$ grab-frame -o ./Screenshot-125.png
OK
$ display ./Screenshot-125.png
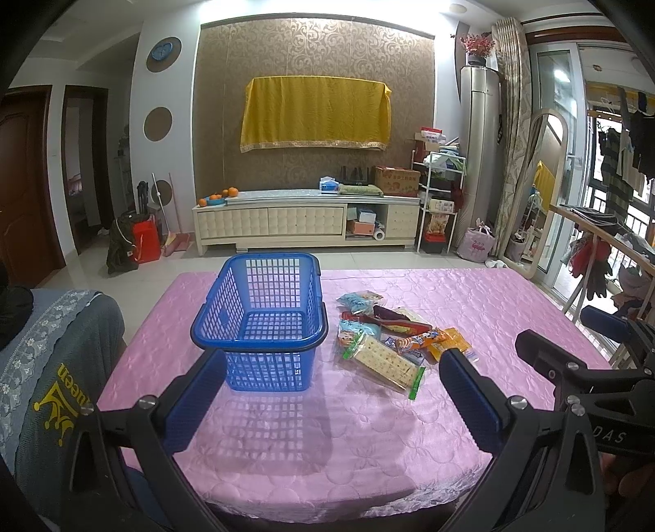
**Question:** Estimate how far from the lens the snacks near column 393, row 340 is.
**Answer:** 42.1cm

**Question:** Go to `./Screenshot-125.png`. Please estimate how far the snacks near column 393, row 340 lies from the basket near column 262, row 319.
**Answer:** 25.8cm

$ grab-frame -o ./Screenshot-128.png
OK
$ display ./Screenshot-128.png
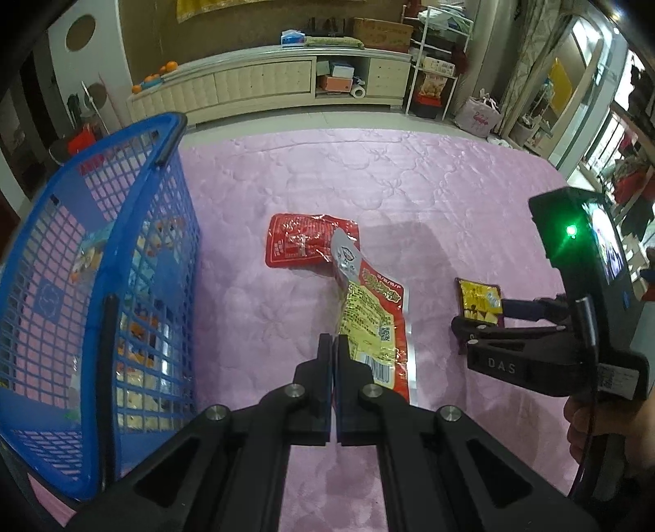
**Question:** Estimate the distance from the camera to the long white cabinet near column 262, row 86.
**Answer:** 105.3cm

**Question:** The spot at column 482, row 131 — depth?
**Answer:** 126.9cm

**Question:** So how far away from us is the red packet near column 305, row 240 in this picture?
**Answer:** 23.0cm

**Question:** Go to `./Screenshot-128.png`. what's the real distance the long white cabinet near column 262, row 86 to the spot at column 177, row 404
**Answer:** 147.3cm

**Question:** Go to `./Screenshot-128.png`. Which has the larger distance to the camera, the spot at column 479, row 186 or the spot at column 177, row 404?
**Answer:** the spot at column 479, row 186

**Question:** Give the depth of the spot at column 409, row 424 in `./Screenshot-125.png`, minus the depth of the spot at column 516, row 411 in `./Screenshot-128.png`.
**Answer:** 13.1cm

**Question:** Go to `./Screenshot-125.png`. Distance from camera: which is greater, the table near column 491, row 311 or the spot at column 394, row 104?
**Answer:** the spot at column 394, row 104

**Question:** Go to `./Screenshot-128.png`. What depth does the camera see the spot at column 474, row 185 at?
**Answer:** 31.0cm

